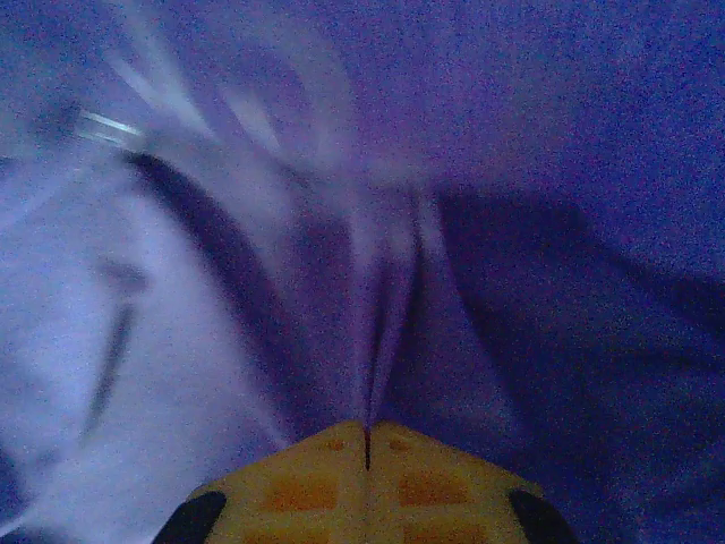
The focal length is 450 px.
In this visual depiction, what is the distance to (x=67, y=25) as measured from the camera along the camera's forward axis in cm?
12.8

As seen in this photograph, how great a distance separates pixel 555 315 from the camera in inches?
5.04

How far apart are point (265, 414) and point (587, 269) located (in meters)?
0.10

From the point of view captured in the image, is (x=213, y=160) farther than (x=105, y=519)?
Yes

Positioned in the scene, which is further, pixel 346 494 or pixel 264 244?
pixel 264 244

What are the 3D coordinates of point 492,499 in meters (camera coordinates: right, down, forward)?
(0.018, 0.031, 0.062)

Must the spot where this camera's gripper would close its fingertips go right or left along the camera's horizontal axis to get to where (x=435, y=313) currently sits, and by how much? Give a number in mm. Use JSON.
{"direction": "right", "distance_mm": 20}

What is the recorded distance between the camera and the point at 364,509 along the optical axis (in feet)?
0.20

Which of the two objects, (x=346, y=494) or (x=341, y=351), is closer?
(x=346, y=494)

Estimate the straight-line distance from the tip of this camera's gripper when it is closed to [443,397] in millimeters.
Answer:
35

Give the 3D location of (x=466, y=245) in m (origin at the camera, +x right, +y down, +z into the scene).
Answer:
(0.030, -0.009, 0.128)

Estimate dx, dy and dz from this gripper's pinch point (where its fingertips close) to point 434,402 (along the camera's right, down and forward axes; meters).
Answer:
(0.019, -0.001, 0.027)

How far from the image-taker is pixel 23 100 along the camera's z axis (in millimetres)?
125

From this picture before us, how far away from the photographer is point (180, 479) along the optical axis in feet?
0.37

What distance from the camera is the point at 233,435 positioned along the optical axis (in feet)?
0.38

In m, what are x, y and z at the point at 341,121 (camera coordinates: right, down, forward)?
(-0.006, -0.046, 0.133)

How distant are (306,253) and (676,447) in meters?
0.11

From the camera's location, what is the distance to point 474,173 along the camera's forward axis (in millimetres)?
130

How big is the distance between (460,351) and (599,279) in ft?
0.15

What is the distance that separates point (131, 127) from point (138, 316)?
0.183 feet

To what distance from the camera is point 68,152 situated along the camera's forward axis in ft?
0.42

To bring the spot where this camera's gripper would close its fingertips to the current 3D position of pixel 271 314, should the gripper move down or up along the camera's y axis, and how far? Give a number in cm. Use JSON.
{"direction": "up", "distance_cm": 2.5}

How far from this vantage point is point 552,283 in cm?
12.9

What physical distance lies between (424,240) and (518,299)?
0.03 metres

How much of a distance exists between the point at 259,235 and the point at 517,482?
0.297 feet
